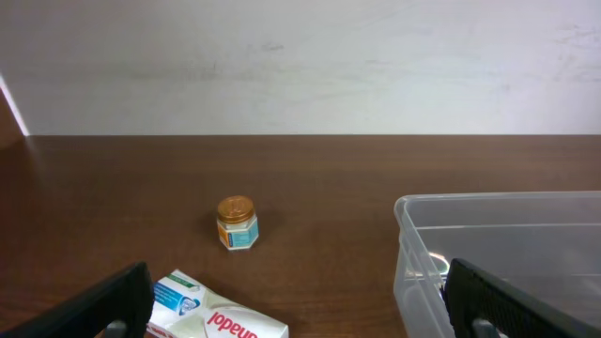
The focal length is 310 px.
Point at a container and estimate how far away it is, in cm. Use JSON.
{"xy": [527, 234], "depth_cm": 28.9}
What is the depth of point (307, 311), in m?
0.279
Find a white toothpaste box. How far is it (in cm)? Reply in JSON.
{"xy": [194, 314], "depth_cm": 23.9}
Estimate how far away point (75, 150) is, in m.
0.566
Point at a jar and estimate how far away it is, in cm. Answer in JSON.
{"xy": [237, 217], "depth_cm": 32.4}
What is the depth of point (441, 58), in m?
0.562
